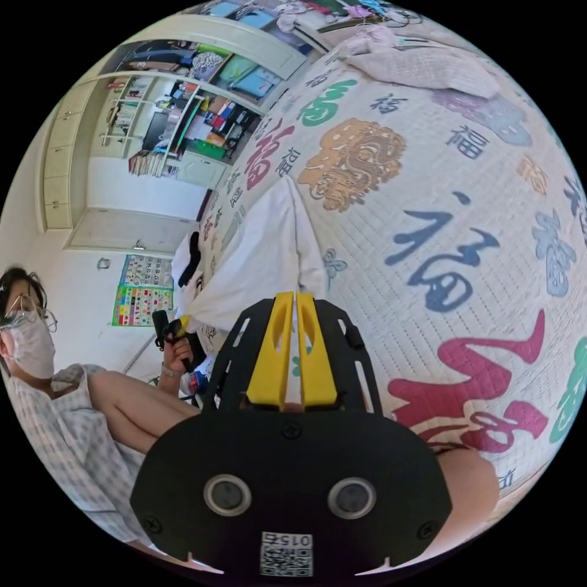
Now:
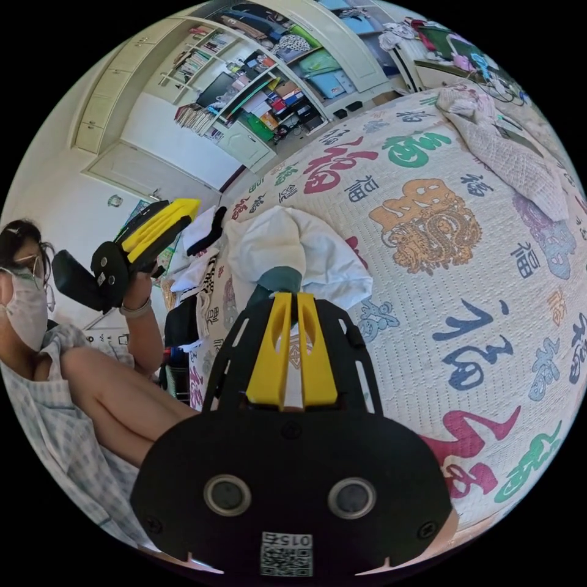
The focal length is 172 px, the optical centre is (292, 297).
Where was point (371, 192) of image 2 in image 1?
[295, 161]
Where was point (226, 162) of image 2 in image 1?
[192, 192]
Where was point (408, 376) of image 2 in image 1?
[375, 316]
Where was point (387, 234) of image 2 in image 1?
[315, 189]
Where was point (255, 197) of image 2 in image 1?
[216, 212]
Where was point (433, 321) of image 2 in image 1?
[379, 246]
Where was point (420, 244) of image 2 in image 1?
[345, 181]
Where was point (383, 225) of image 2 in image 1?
[310, 183]
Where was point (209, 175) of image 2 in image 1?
[182, 210]
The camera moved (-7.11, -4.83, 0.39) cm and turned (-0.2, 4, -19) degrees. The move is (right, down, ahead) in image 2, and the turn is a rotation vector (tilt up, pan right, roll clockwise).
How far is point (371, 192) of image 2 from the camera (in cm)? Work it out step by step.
In image 1: (295, 161)
Lens distortion: too large to triangulate
Depth ~ 24.9 cm
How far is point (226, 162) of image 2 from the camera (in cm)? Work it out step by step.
In image 1: (192, 192)
Lens distortion: too large to triangulate
Depth ~ 181.6 cm
